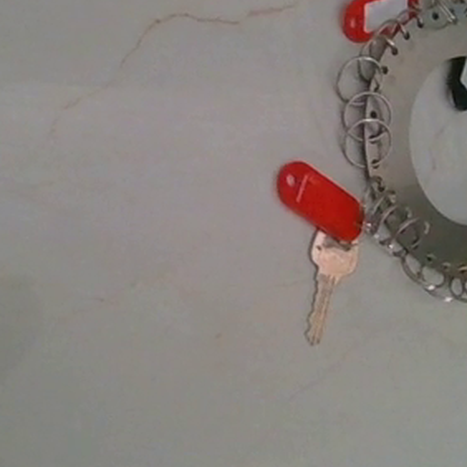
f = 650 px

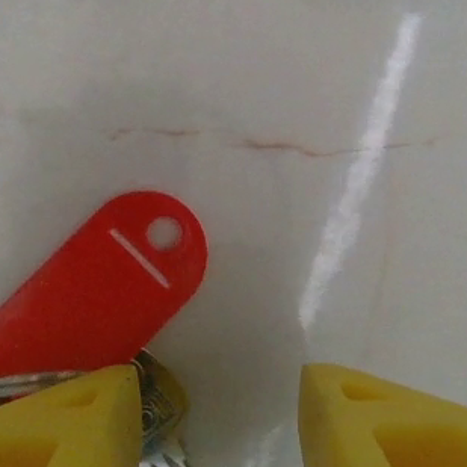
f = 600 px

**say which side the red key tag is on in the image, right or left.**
left

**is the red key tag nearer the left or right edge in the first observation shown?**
right

